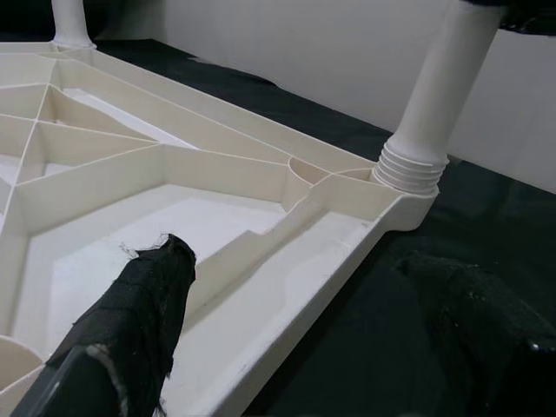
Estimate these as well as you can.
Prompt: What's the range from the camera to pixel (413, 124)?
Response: About 29.0 centimeters from the camera.

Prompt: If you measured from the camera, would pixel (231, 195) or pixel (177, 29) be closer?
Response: Pixel (231, 195), it seems.

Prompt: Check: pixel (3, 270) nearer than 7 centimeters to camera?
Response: No

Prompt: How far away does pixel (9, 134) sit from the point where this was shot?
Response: The camera is 29.1 centimeters from pixel (9, 134).

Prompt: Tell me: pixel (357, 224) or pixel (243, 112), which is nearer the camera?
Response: That's pixel (357, 224).

